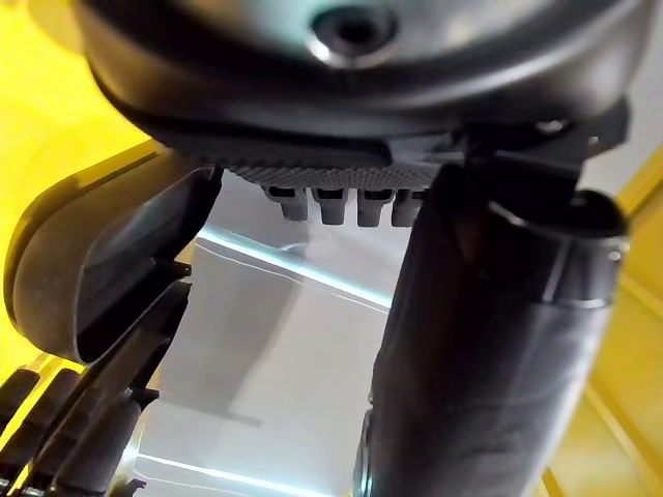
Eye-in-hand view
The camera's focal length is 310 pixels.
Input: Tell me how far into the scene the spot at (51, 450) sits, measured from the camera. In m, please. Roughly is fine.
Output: Around 0.15 m.
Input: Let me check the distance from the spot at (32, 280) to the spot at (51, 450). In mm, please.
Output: Roughly 102 mm in a straight line.
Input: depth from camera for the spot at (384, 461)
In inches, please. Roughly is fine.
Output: I'd estimate 3 in.
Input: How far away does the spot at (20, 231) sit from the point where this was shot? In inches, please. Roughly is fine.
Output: Roughly 4 in.
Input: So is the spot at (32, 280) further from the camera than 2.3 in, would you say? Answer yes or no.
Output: Yes
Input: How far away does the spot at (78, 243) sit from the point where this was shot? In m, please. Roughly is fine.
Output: The spot at (78, 243) sits about 0.11 m away.
